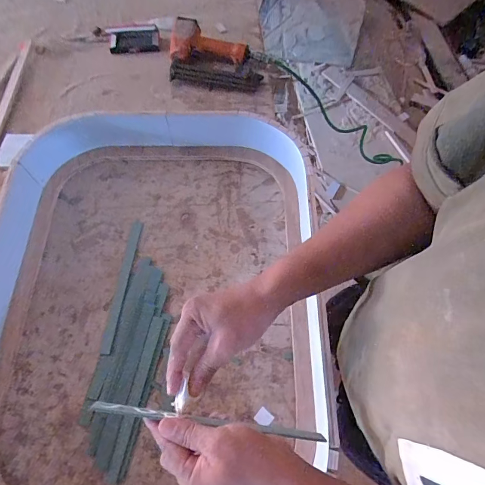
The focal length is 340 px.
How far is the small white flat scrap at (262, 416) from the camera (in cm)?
55.0
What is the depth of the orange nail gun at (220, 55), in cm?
83.4
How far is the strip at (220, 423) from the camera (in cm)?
37.4
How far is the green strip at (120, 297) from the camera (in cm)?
63.5
